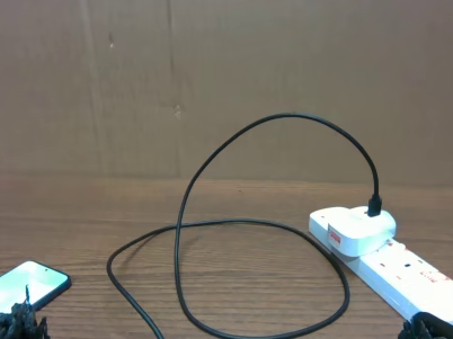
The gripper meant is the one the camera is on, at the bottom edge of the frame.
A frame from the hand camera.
Input: In the direction the gripper is pointing, how far off is the phone? Roughly is fine.
Output: 249mm
Input: How far across, left or right, is the phone from the jaws? Roughly is fine.
Output: 216mm to the left
